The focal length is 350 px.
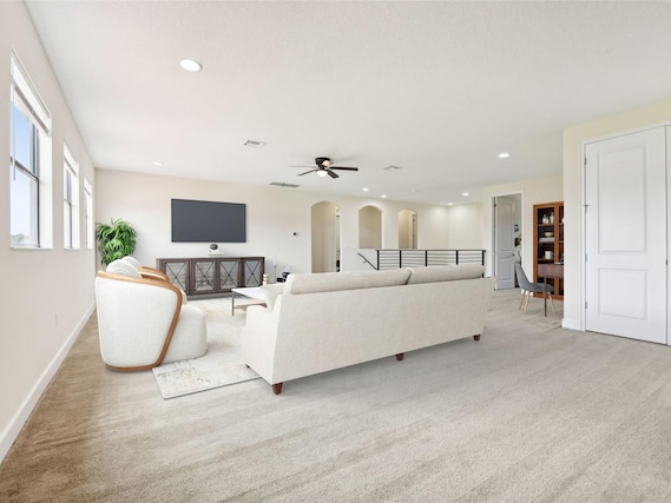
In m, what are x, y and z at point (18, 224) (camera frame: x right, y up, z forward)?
(-2.09, 0.18, 2.33)

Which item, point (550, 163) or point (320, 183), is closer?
point (550, 163)

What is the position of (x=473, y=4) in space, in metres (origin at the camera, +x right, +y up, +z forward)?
(0.83, 1.49, 2.07)

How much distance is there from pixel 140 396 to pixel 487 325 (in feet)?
13.0

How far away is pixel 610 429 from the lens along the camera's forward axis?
1.95m

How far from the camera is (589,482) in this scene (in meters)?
1.52

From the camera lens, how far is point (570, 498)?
1416mm

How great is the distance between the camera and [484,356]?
3.28 meters

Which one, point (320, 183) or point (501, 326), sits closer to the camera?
point (501, 326)

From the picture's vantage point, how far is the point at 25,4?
2138 mm

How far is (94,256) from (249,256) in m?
2.89

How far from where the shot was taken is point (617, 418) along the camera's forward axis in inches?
81.4

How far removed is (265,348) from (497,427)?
1558 mm

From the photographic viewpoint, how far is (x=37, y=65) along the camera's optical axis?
2.47 m

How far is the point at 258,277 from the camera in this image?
7.61 m

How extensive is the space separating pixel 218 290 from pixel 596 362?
6201 millimetres

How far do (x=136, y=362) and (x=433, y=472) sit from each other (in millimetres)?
2488

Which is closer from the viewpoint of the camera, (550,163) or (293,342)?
(293,342)

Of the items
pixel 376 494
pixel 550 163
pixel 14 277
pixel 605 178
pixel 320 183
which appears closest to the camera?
pixel 376 494

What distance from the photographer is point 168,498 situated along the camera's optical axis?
1.44 meters

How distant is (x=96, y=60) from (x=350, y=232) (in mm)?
7455

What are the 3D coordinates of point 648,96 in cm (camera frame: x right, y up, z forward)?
(306, 152, 334)

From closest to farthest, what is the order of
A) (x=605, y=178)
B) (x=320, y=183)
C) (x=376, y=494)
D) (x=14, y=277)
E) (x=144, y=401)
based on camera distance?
(x=376, y=494), (x=14, y=277), (x=144, y=401), (x=605, y=178), (x=320, y=183)
